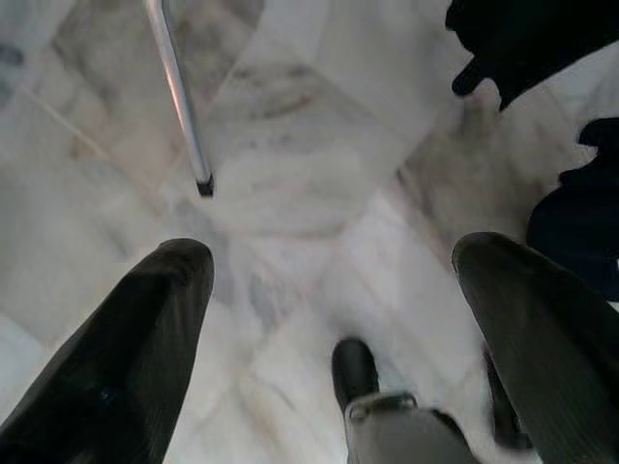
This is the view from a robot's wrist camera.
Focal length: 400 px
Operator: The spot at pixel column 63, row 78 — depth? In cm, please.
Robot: 66.4 centimetres
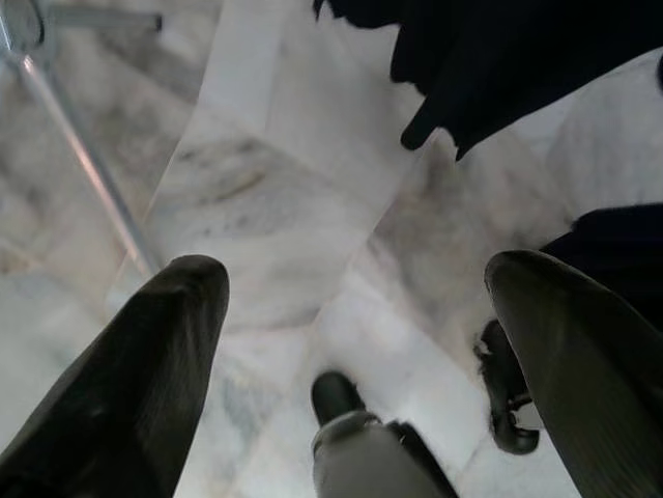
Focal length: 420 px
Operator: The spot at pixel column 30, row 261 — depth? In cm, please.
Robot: 61.6 centimetres
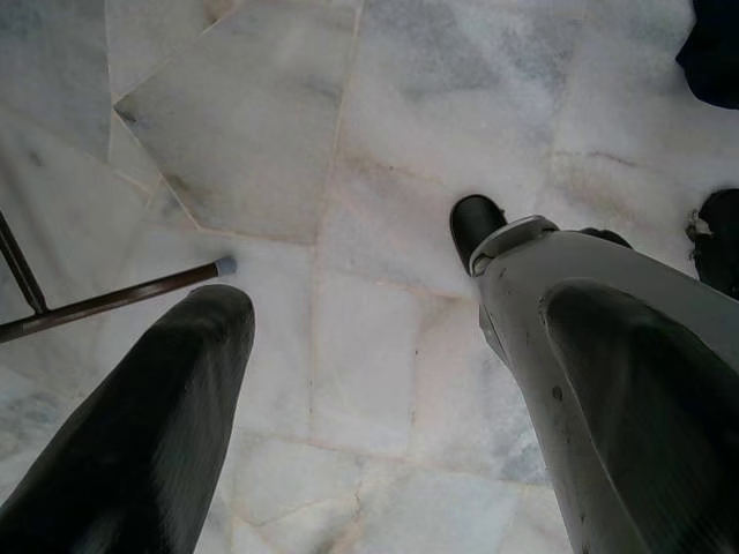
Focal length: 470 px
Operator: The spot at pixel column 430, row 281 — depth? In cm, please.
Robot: 61.2 centimetres
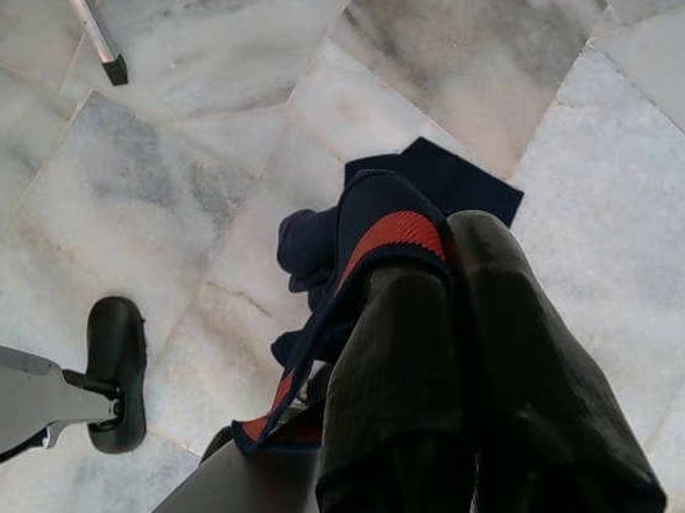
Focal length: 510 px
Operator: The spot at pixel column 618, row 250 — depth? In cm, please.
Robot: 64.2 centimetres
